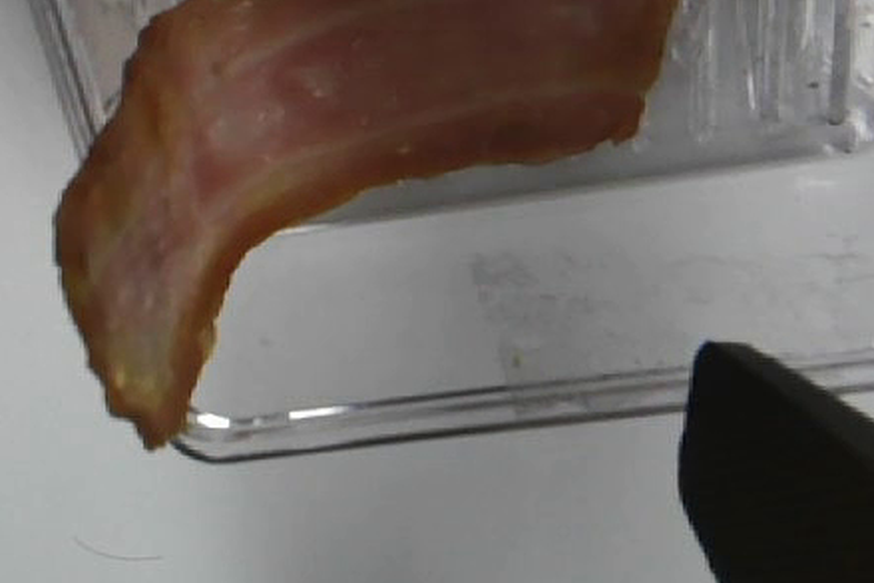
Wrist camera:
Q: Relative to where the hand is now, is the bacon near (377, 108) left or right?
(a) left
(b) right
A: b
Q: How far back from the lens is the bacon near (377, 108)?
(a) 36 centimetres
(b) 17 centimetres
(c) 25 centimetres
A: b
